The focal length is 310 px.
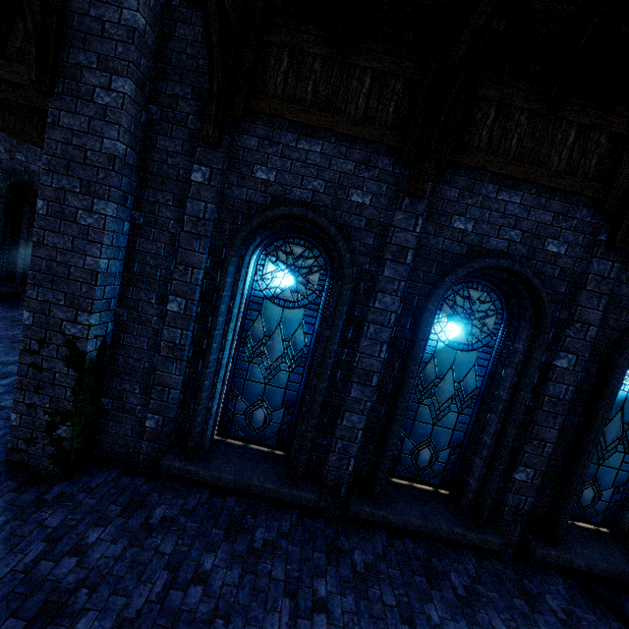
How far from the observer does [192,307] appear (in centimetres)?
479

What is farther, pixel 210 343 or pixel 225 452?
pixel 225 452

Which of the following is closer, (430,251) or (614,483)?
(430,251)

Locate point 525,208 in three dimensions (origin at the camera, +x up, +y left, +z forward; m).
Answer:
(1.55, -3.09, 4.61)

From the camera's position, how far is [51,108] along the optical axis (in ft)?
13.3

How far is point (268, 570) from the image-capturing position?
13.6ft

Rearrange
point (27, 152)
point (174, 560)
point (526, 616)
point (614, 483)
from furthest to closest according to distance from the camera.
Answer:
point (27, 152) → point (614, 483) → point (526, 616) → point (174, 560)

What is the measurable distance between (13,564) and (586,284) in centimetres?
813

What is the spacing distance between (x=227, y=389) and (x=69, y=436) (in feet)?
7.59

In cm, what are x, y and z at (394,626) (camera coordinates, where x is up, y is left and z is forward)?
(-380, -97, 383)

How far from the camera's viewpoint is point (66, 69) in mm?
3982

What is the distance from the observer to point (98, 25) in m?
3.91

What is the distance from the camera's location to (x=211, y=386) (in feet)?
16.3

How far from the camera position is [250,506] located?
5.11 meters

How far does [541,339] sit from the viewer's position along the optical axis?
461cm

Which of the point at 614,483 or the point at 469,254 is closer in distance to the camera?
the point at 469,254

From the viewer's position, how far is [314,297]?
521cm

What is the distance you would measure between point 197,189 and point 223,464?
13.9ft

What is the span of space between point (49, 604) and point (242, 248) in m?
4.48

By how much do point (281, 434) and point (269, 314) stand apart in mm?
2134

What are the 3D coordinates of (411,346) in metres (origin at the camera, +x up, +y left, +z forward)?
(-0.49, -1.47, 4.78)

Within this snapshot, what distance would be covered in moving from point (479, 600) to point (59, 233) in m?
7.74

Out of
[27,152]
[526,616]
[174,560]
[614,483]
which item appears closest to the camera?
[174,560]
